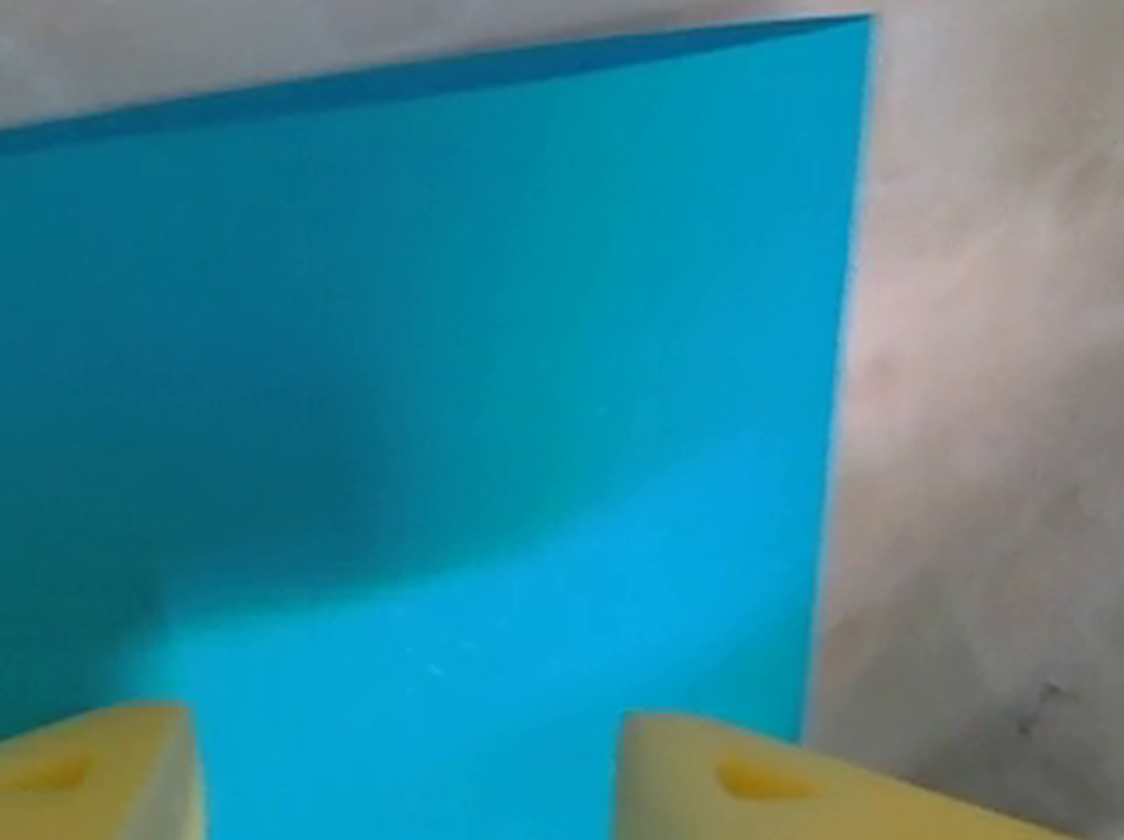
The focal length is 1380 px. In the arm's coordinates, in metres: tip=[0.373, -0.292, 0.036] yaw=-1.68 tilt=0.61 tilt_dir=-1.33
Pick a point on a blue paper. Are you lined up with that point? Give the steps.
Blue paper: pixel (362, 414)
Where the gripper would land if it went straight down: (292, 664)
Error right in the picture: about 0.006 m
Error up in the picture: about 0.020 m
Picture right, in the arm's axes = (cos(yaw), sin(yaw)) = (cos(-1.68), sin(-1.68)) = (-0.109, -0.994)
Picture up, in the arm's axes = (-sin(yaw), cos(yaw)) = (0.994, -0.109)
Move = error right * picture right + error up * picture up = 0.006 * (-0.109, -0.994) + 0.020 * (0.994, -0.109) = (0.019, -0.008) m
New position = tip + move = (0.373, -0.292) + (0.019, -0.008) = (0.392, -0.300) m
Distance to move = sqrt(0.019^2 + (-0.008)^2) = 0.021 m
Lined up (within 0.02 m)? 0.021 >= 0.02, so no
